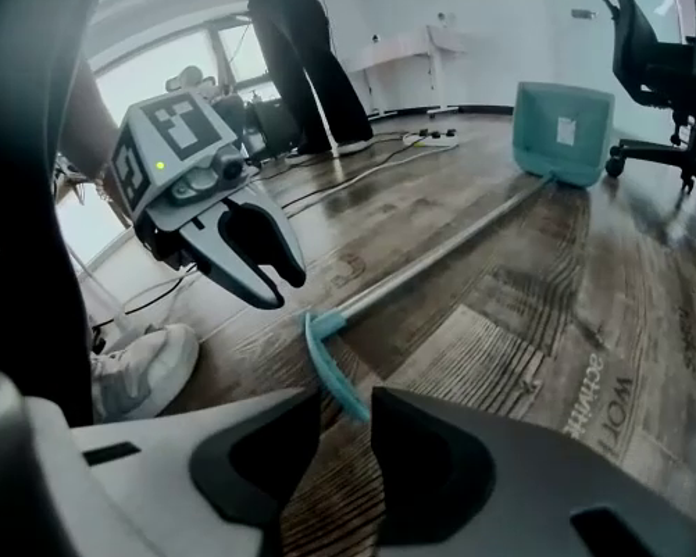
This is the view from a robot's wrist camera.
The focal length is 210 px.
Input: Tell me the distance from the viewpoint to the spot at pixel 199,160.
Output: 12.4 centimeters.
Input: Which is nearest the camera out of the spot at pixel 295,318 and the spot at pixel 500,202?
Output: The spot at pixel 295,318.
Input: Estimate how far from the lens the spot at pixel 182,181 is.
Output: 12.8 centimeters.
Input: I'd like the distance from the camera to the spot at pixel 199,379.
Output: 20.2 centimeters.
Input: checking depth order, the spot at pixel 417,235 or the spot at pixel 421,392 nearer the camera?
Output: The spot at pixel 421,392.
